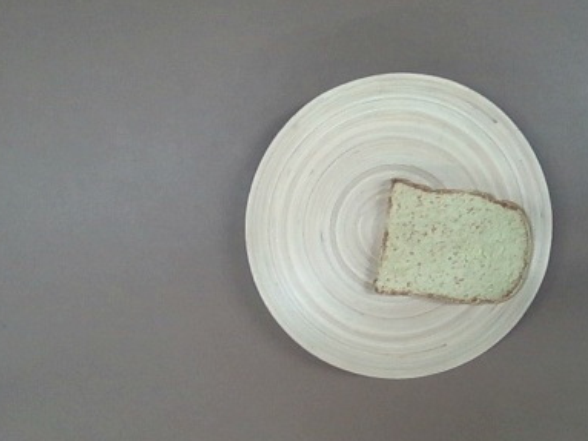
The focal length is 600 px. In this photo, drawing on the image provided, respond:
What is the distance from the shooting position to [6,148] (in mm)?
655

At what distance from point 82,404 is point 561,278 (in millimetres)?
546

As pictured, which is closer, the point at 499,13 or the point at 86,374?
the point at 499,13

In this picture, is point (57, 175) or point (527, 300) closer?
point (527, 300)

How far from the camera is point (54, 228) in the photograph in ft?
2.152

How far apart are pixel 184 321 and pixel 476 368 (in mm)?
323

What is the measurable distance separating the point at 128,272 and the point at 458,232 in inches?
13.92

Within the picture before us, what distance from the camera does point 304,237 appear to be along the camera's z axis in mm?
618

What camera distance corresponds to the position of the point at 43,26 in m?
0.645

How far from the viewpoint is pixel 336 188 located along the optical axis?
2.019 ft

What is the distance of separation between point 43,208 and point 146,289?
143 millimetres

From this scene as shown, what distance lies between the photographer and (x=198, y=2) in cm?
63.2

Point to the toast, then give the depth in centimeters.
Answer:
(453, 245), 58.9 centimeters

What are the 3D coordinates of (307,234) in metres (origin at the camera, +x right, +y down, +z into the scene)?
(0.014, 0.015, 0.618)

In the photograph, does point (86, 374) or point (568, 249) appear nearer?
point (568, 249)

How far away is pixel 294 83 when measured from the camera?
633mm

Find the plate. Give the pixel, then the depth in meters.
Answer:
(310, 234), 0.618 meters

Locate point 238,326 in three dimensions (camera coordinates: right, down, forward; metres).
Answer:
(-0.061, 0.117, 0.650)

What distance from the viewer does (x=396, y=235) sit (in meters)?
0.601
